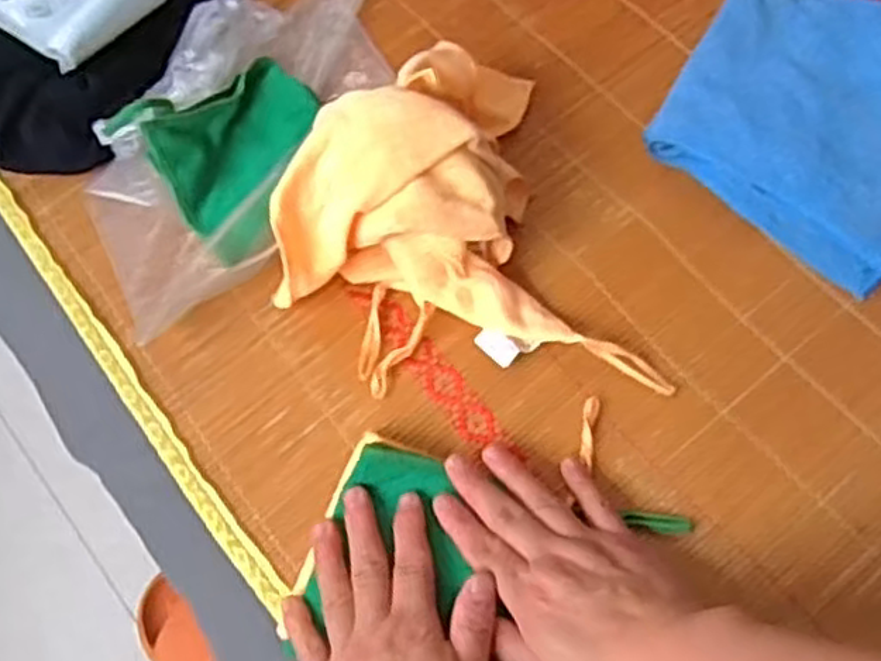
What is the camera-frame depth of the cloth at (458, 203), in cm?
53.1
